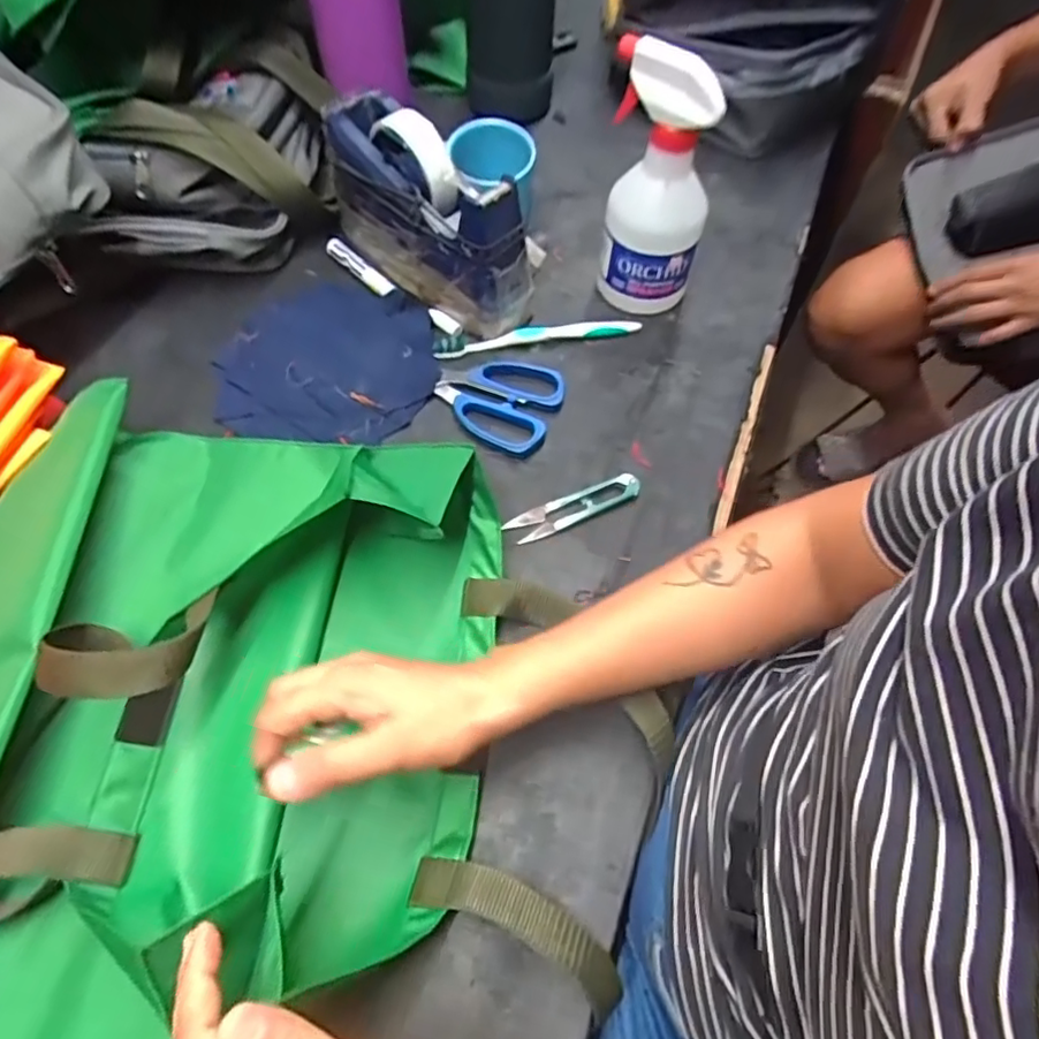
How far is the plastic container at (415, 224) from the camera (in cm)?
54.3
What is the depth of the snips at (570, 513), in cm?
47.8
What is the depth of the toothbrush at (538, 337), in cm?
55.1
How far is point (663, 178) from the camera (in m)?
0.480
